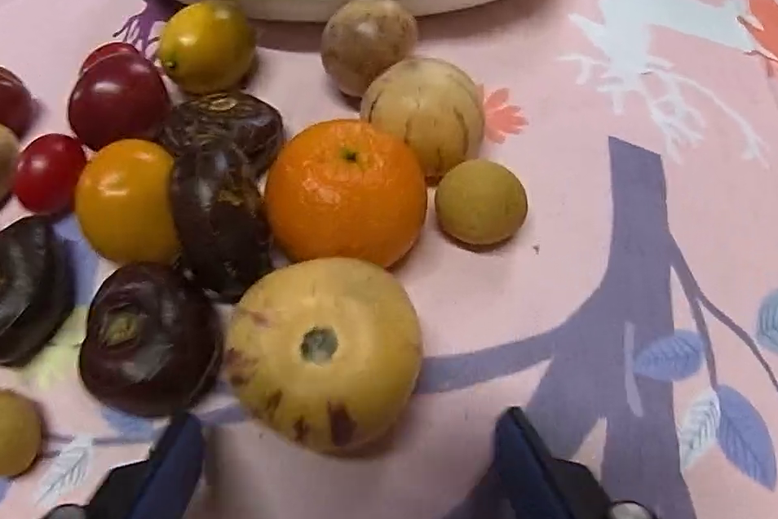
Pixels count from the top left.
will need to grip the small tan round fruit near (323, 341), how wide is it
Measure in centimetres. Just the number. 4.4
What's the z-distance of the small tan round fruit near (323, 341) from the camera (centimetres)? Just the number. 10.7
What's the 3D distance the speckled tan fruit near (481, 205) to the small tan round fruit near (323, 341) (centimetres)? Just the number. 6.2
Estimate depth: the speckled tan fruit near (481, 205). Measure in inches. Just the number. 5.4
